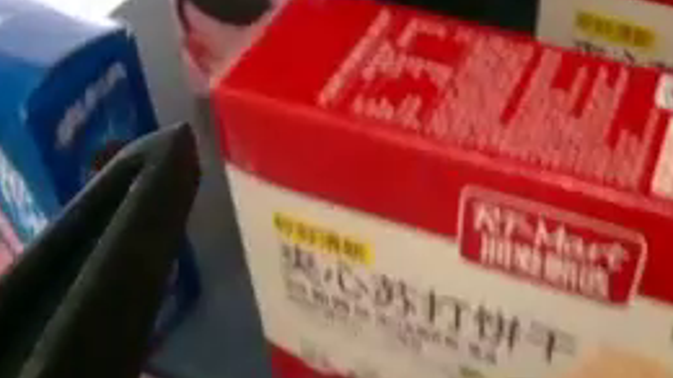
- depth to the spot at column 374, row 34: 25 centimeters
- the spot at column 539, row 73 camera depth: 23 centimeters
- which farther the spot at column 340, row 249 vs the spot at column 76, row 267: the spot at column 340, row 249
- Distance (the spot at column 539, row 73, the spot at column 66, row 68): 14 centimeters
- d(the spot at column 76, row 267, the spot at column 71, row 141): 18 centimeters
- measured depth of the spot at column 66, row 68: 27 centimeters
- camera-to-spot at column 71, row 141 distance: 28 centimeters
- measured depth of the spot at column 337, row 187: 24 centimeters
